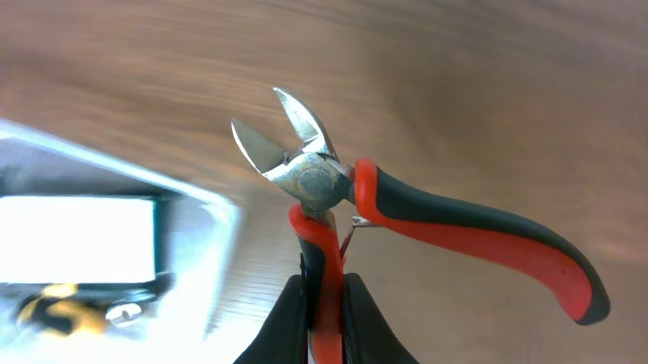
Q: Could you estimate how far the surface at column 363, row 299 is from the camera? Report lengths in inches. Roughly is fine.
A: 3 in
Q: I need to know: is the surface at column 331, row 194 over 2 in from the camera?
A: Yes
Q: dist the surface at column 331, row 135 to the surface at column 541, row 323? Report lengths in inches. Roughly is fine.
A: 12 in
Q: At what distance from the camera does the surface at column 400, row 261 appear? Report lengths in inches. Roughly is fine.
A: 13 in
Q: Find the depth of the surface at column 541, row 323. Report lengths in inches. Roughly is fine.
A: 13 in
Q: The surface at column 331, row 135 is how far from the camera? Report lengths in inches. Roughly is fine.
A: 14 in
Q: Work out how far the surface at column 331, row 194 is from the surface at column 234, row 242. Report lengths in inches. Roughly is fine.
A: 11 in
Q: For this image, determine the depth of the surface at column 428, row 48. Report lengths in inches. Roughly is fine.
A: 14 in
